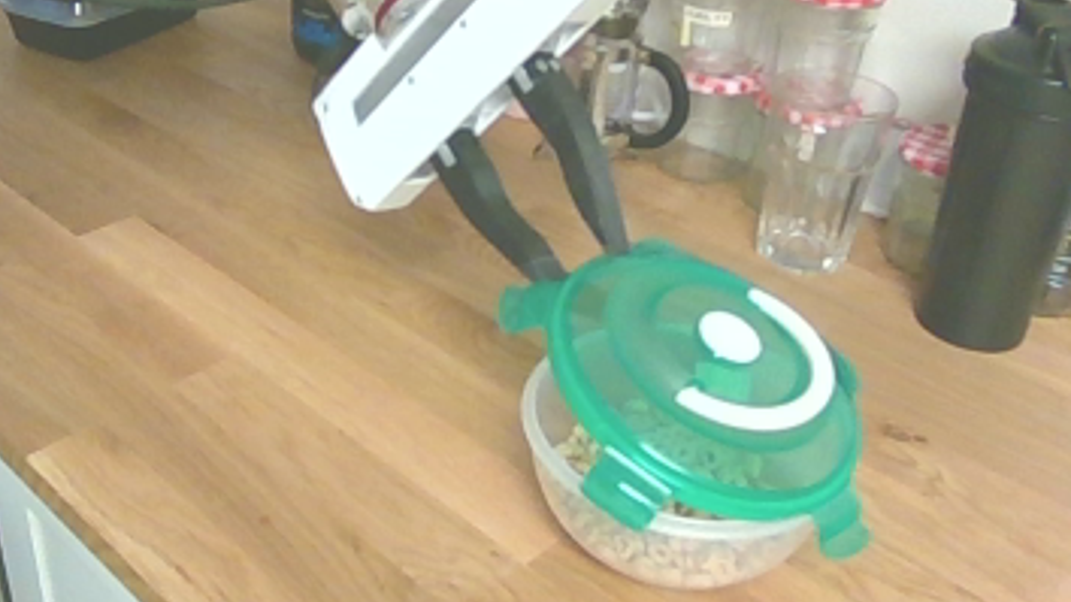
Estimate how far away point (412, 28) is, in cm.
61.0
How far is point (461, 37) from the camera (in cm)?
58.5
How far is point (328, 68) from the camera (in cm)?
67.0
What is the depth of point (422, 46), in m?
0.61
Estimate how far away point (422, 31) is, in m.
0.61
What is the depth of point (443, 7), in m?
0.59
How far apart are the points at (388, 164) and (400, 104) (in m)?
0.03
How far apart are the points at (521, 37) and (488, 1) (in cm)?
2.6
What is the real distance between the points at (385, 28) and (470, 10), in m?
0.05
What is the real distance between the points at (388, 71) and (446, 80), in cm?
4.2
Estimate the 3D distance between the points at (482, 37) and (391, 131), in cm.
7.9
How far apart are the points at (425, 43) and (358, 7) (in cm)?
3.9
